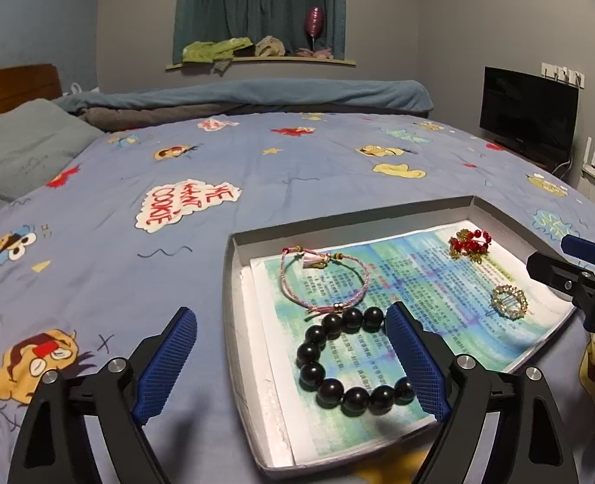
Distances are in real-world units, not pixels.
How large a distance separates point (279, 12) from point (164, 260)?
9.637 feet

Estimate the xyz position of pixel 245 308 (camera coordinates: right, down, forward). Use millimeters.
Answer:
(-39, 50, 197)

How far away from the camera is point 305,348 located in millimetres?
152

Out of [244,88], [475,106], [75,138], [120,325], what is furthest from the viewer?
[475,106]

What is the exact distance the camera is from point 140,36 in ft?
4.61

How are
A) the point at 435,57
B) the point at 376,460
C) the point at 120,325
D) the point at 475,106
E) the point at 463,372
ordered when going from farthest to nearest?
1. the point at 435,57
2. the point at 475,106
3. the point at 120,325
4. the point at 376,460
5. the point at 463,372

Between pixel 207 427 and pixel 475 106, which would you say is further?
pixel 475 106

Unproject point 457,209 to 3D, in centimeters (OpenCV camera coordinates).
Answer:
(19.3, -3.8, 28.1)

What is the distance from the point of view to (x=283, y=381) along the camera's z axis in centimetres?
14.3

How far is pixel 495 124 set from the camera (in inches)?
48.25

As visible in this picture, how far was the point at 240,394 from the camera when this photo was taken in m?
0.11

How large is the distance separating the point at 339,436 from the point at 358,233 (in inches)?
7.35

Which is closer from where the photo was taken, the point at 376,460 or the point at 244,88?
the point at 376,460

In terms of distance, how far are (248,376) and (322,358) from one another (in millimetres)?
48

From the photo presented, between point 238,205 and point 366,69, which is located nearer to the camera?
point 238,205

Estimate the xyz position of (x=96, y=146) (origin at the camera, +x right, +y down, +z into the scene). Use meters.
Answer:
(-0.660, -0.310, 0.656)

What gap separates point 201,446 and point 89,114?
128.3cm

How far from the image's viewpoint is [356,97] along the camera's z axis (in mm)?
1059

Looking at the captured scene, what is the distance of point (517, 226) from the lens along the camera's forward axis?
0.22 metres

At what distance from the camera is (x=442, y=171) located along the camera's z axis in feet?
1.51

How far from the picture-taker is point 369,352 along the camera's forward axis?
0.16 metres

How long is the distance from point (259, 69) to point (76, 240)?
2139 mm

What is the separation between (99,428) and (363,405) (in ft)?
0.51
